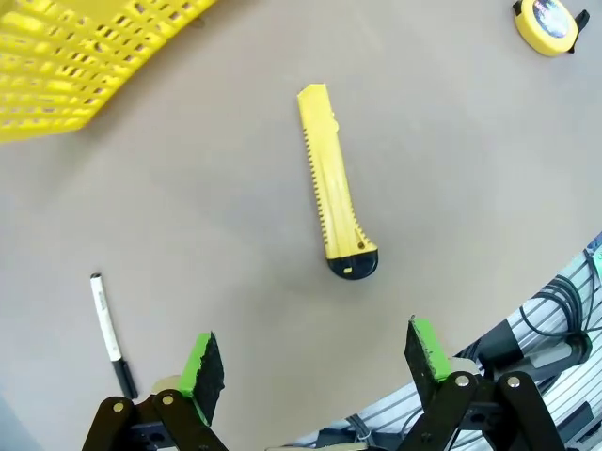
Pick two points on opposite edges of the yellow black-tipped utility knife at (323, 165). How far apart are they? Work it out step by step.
True span ≈ 14.3 cm
Edges: (300, 92), (359, 278)
Span in pixels = sqrt((359 - 300)^2 + (278 - 92)^2) = 195 px
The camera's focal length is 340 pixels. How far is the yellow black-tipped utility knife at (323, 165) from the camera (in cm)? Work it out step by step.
Distance = focal length * true span / span in pixels = 340 * 14.3 / 195 = 24.9 cm
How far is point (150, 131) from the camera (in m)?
0.254
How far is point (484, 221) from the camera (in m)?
0.240
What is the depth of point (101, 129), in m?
0.258
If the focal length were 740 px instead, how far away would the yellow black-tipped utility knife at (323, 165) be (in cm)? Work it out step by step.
Distance = focal length * true span / span in pixels = 740 * 14.3 / 195 = 54.3 cm
